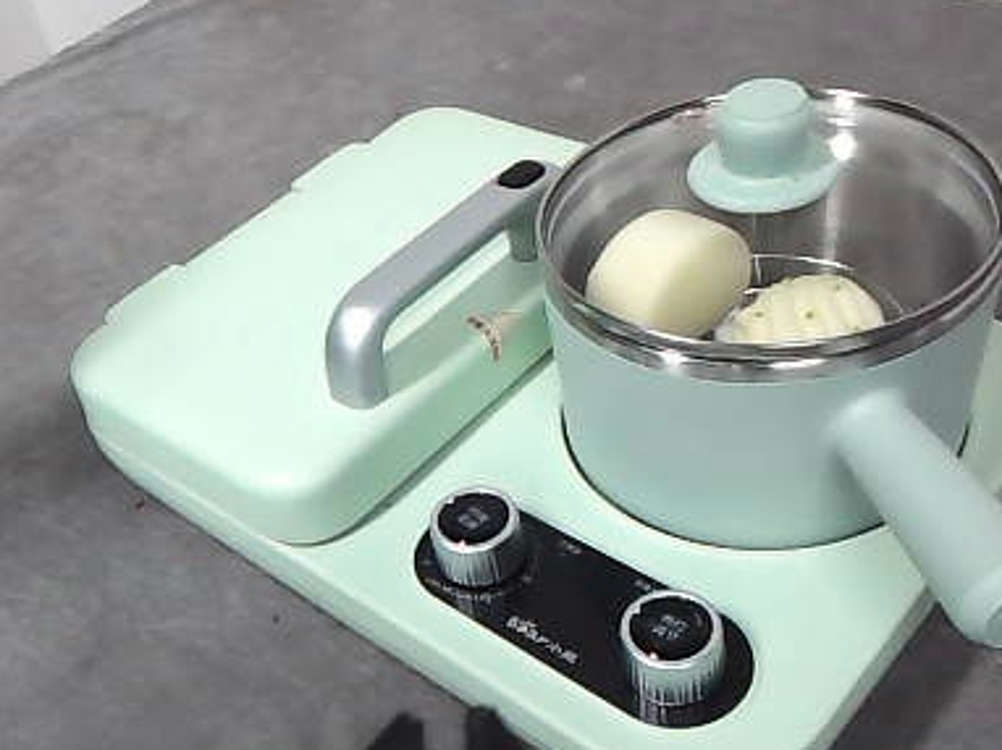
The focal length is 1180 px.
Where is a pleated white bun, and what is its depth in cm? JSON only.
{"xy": [806, 308], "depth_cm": 40.1}
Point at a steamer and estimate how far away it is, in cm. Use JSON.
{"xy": [772, 352], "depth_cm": 35.8}
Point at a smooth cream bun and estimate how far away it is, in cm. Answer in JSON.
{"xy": [667, 268], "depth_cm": 43.4}
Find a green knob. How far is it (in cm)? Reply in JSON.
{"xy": [761, 137], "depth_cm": 37.4}
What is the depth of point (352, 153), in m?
0.61
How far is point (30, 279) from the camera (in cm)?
73.1
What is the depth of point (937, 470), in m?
0.35
